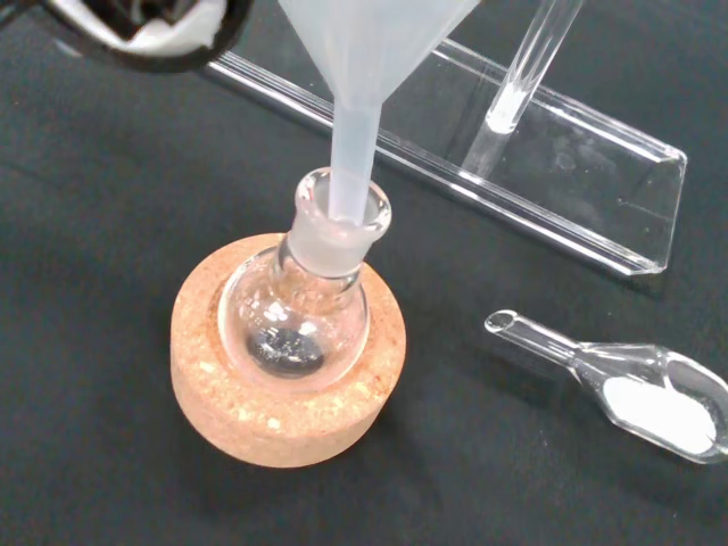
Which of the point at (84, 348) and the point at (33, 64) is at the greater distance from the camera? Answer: the point at (33, 64)
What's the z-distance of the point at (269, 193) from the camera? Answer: about 29.9 centimeters
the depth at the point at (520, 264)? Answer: about 31.2 centimeters
